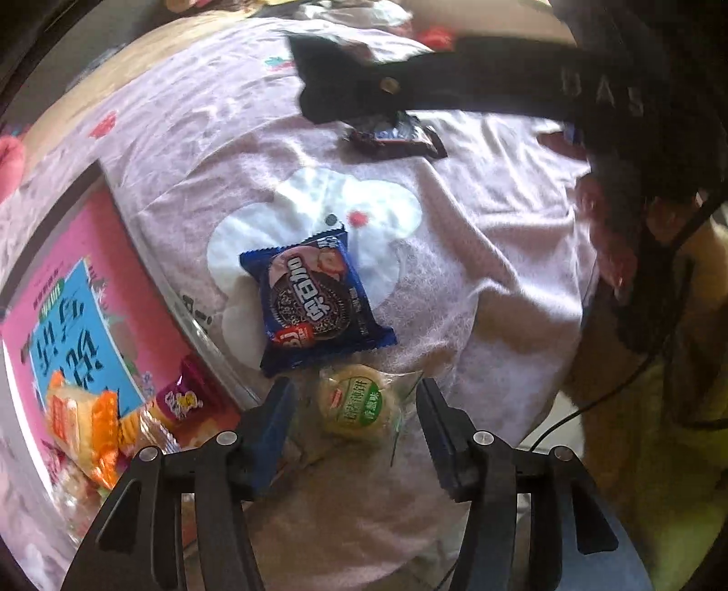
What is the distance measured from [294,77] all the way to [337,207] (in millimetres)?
185

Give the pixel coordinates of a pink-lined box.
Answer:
(86, 296)

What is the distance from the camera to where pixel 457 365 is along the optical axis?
150 millimetres

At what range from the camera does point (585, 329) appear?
0.185m

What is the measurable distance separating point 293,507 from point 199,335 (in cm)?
10.5

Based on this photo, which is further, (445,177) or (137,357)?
(445,177)

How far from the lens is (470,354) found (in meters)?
0.152

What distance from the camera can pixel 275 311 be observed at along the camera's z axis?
0.135m

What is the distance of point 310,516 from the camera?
0.397 ft

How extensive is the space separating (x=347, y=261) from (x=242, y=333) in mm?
70

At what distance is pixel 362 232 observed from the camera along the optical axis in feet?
0.547

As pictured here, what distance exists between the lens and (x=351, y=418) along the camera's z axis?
0.117 metres

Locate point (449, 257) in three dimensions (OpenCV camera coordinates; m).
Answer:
(0.055, -0.033, 0.161)

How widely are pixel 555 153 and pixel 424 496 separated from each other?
340mm

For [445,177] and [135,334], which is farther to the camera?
[445,177]

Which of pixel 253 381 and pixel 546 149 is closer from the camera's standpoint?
pixel 253 381

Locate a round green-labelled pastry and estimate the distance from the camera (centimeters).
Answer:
(356, 404), 11.8 centimeters

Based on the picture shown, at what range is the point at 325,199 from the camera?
0.168 metres

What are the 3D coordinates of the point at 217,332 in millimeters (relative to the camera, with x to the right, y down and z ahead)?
(-81, 12, 147)

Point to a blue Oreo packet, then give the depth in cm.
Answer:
(314,299), 13.6 cm
